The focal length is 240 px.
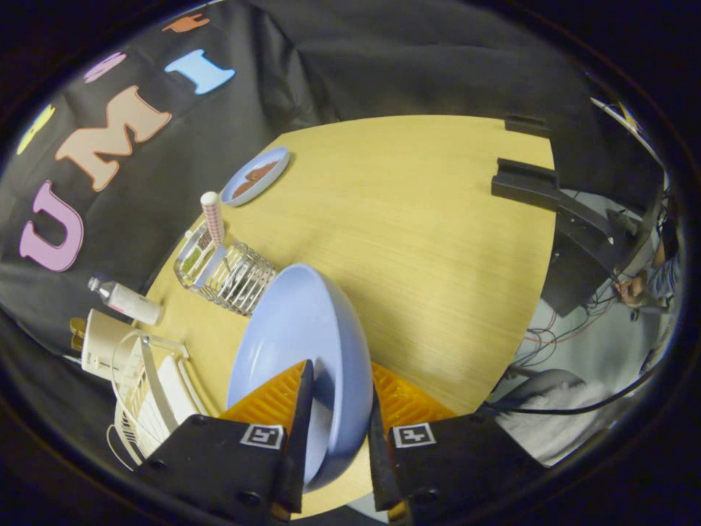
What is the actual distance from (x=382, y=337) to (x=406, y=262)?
9.2cm

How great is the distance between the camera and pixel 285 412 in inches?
3.18

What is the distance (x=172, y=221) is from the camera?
682mm

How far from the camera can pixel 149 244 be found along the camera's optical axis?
0.64 metres

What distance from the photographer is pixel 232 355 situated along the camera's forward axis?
10.73 inches

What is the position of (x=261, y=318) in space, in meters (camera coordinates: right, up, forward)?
(-0.093, -0.065, 0.230)

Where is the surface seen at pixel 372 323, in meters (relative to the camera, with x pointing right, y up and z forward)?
(0.022, -0.067, 0.226)

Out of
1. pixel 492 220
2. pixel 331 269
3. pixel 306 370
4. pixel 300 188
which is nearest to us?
pixel 306 370

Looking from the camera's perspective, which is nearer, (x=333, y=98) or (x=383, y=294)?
(x=383, y=294)

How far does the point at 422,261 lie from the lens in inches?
9.49

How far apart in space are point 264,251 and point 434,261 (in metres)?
0.25

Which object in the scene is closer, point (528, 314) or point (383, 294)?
point (528, 314)

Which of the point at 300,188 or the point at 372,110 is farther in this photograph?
the point at 372,110

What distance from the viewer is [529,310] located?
6.54 inches

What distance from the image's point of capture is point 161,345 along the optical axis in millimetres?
266

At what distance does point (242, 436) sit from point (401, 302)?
19.5 centimetres

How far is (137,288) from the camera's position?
651mm

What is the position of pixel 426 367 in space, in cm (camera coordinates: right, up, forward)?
(6.6, -10.2, 18.0)

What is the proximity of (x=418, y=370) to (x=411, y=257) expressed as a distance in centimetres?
13.2

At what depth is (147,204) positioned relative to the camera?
577mm

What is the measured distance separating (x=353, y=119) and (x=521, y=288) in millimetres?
993

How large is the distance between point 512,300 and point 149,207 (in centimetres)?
97.0

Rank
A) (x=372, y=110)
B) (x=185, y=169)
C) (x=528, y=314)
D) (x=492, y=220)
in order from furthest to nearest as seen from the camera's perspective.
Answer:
(x=372, y=110) > (x=185, y=169) > (x=492, y=220) > (x=528, y=314)
